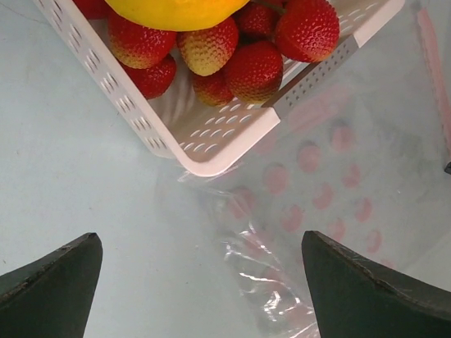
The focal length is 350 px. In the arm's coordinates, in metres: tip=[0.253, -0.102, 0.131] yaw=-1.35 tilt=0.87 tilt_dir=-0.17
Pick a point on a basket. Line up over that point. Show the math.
Basket: at (193, 133)
Going straight down, the gripper lands at: (133, 210)
Error right in the picture ≈ 0.038 m
Error up in the picture ≈ 0.056 m
Picture right, in the arm's axes = (cos(yaw), sin(yaw)) = (cos(-1.35), sin(-1.35)) = (0.219, -0.976)
Picture up, in the arm's axes = (-sin(yaw), cos(yaw)) = (0.976, 0.219)
Move = error right · picture right + error up · picture up = 0.038 · (0.219, -0.976) + 0.056 · (0.976, 0.219) = (0.063, -0.025) m
Target = tip + move = (0.253, -0.102) + (0.063, -0.025) = (0.316, -0.127) m
Distance to move = √(0.063² + (-0.025)²) = 0.068 m
Already lined up (within 0.02 m)? 0.068 ≥ 0.02, so no
